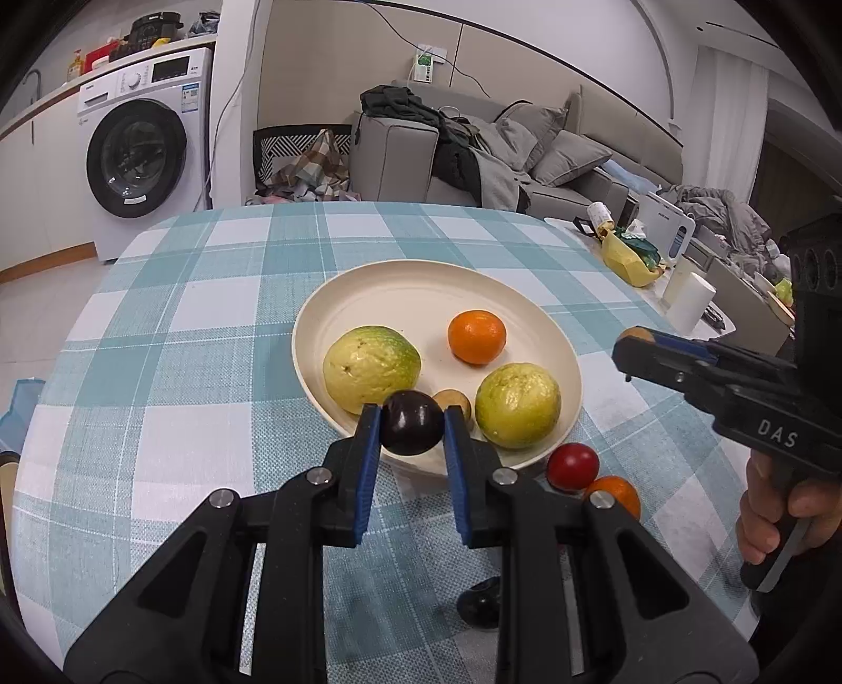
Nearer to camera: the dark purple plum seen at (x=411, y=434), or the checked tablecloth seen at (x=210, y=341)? the dark purple plum
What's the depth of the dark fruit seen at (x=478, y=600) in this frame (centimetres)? 9.6 cm
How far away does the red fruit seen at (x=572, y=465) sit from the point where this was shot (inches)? 5.9 in
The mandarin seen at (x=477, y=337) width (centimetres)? 4.1 cm
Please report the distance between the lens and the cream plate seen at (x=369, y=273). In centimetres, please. 26.2 cm
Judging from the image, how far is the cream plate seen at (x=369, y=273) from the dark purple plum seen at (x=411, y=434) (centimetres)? 17.4 cm
